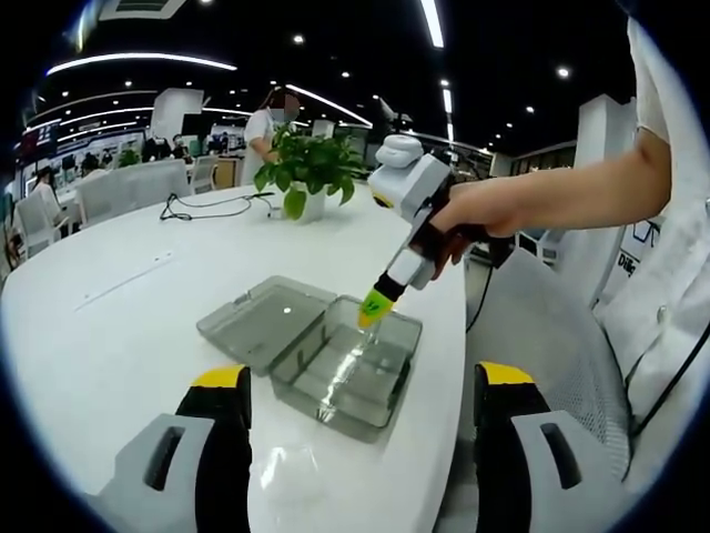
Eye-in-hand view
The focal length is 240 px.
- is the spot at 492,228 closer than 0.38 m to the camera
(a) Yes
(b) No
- (a)
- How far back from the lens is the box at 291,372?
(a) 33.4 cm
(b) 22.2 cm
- (b)
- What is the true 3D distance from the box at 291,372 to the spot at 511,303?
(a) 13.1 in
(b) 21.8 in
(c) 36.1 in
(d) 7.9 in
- (a)
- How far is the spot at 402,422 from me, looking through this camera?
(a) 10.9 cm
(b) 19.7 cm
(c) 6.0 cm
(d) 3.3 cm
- (b)
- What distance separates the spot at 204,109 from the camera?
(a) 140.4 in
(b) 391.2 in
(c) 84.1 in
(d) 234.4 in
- (a)
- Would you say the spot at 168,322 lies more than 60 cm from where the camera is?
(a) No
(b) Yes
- (a)
